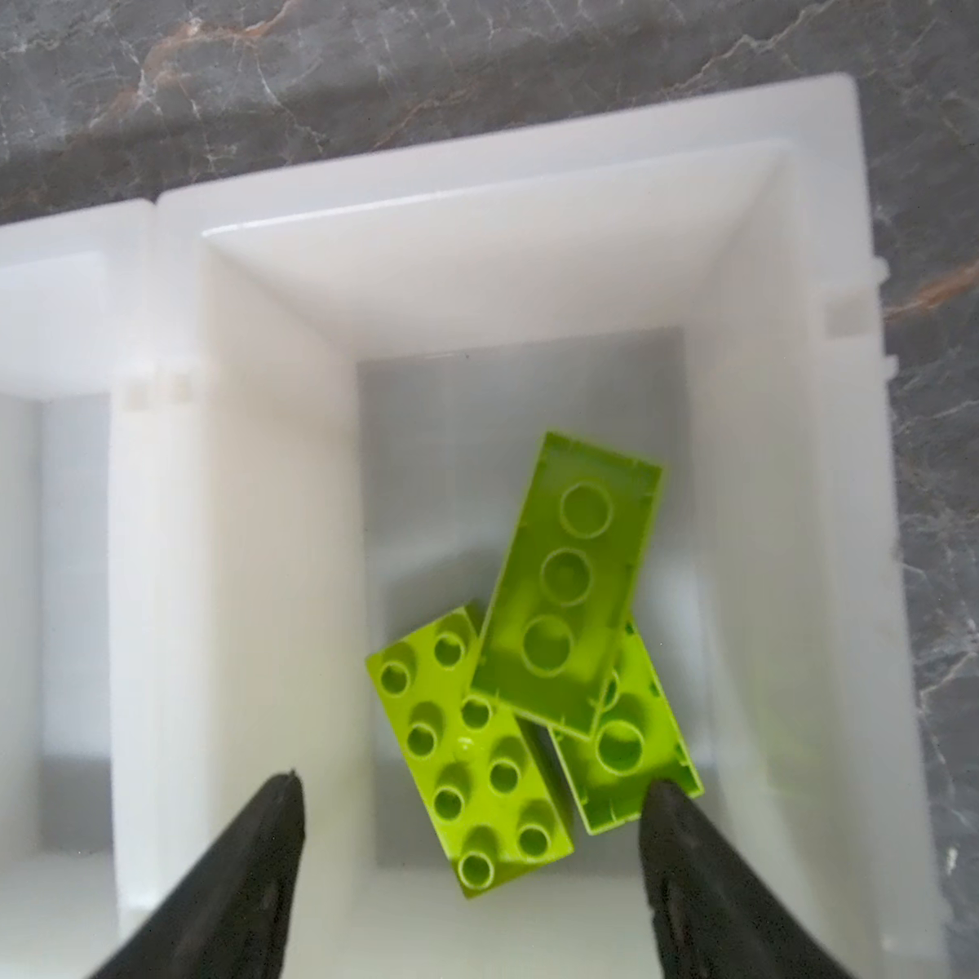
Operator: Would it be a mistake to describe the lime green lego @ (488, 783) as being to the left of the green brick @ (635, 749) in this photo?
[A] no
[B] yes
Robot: A
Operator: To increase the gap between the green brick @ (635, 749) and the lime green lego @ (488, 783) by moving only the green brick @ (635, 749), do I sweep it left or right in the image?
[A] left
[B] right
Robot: B
